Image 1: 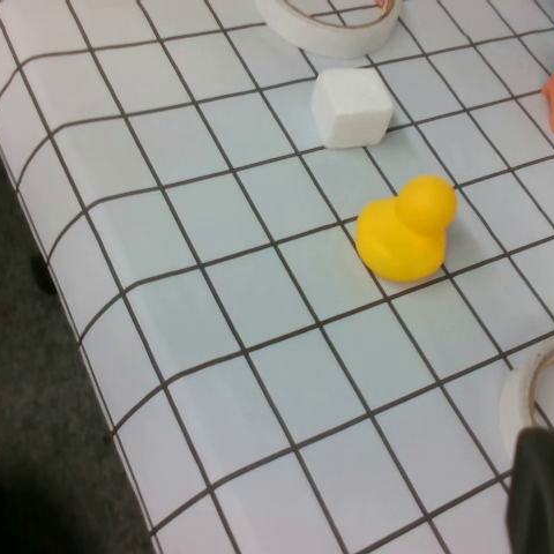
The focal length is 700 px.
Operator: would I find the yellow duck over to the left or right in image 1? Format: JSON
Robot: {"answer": "right"}
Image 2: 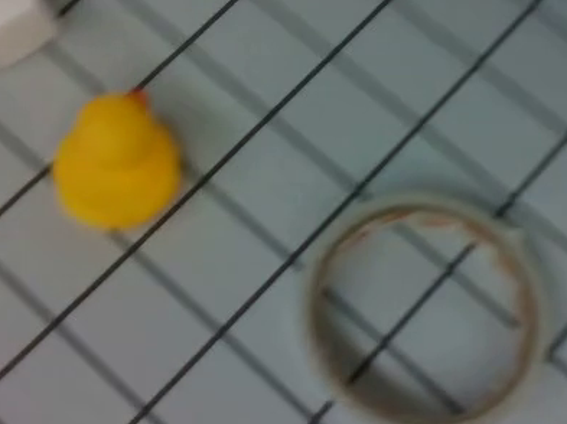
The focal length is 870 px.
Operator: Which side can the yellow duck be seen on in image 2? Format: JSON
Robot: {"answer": "left"}
